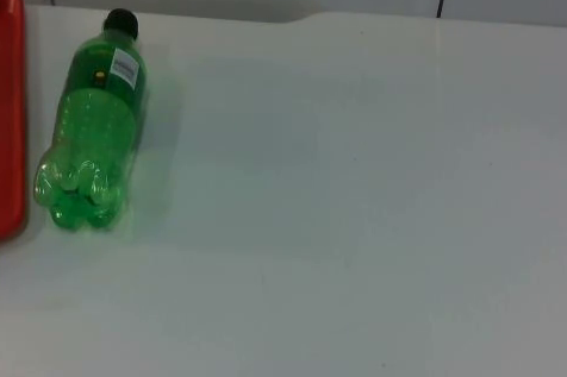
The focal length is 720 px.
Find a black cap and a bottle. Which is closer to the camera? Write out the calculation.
Black cap: at (123, 20), depth ≈ 63.3 cm
Bottle: at (80, 182), depth ≈ 49.2 cm
Comparison: 49.2 < 63.3
Closer to the camera: bottle
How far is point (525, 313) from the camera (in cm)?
47.3
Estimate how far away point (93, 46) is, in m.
0.573
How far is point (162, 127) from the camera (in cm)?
60.0
